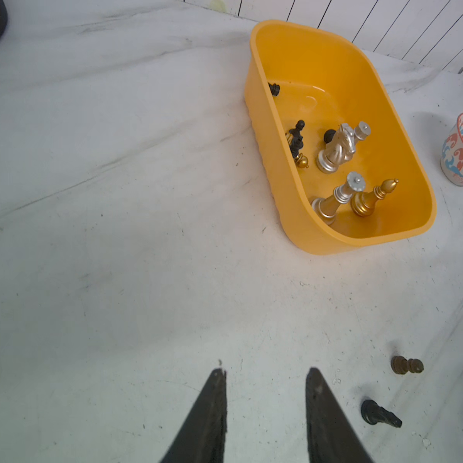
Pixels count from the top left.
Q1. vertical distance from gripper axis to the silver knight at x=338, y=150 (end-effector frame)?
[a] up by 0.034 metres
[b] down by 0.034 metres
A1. a

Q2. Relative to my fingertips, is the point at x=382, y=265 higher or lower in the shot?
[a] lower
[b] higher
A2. b

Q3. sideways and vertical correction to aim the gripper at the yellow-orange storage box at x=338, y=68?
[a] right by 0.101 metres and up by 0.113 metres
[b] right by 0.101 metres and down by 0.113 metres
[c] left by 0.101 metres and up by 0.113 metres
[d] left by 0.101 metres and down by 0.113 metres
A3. a

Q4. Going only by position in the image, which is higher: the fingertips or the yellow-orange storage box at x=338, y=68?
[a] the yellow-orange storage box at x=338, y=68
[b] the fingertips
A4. a

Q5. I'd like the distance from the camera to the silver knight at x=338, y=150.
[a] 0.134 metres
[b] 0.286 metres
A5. b

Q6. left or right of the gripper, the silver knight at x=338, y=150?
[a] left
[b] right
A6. b

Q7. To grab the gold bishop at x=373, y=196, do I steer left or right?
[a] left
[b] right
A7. b

